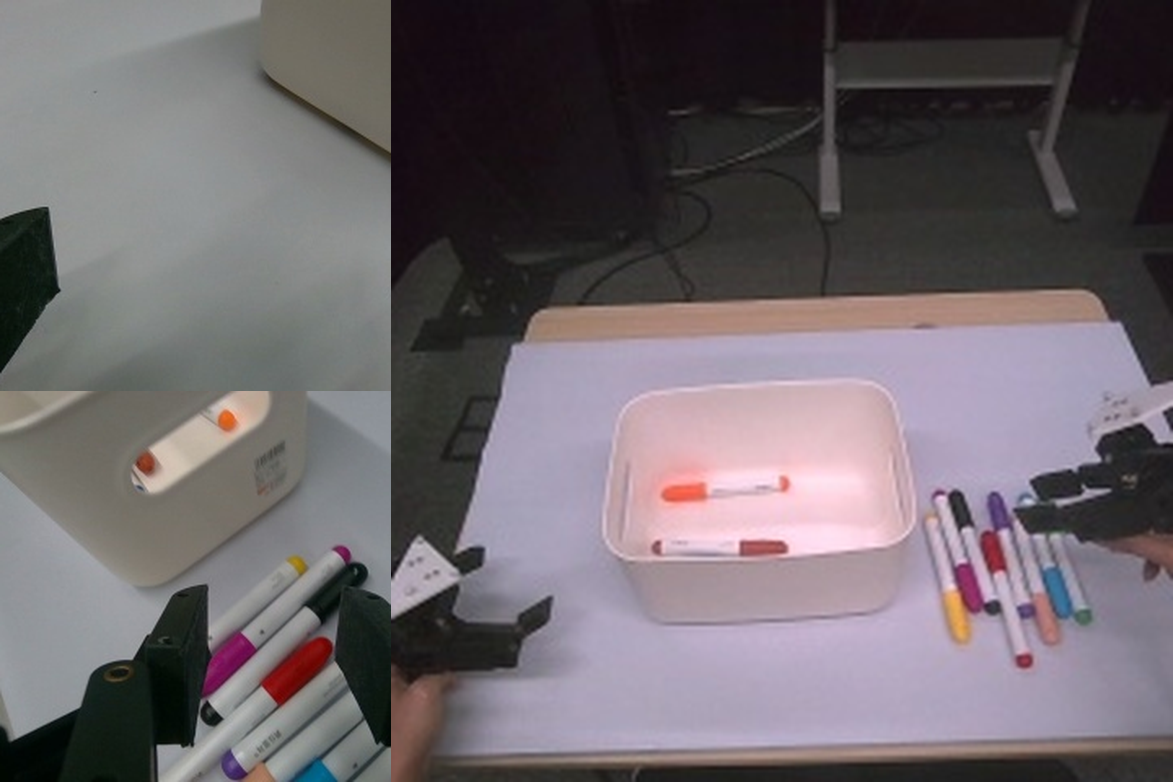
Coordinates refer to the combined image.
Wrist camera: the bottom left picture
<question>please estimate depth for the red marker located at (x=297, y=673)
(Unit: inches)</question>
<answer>~7.7 inches</answer>
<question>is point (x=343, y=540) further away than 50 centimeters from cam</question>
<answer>no</answer>
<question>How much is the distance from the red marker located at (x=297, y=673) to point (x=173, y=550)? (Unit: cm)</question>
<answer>~10.7 centimeters</answer>
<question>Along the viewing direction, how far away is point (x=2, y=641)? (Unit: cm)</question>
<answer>~28.1 centimeters</answer>
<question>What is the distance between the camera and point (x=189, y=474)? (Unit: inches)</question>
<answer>~7.4 inches</answer>
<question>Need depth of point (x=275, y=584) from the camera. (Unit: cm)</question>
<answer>~22.4 centimeters</answer>
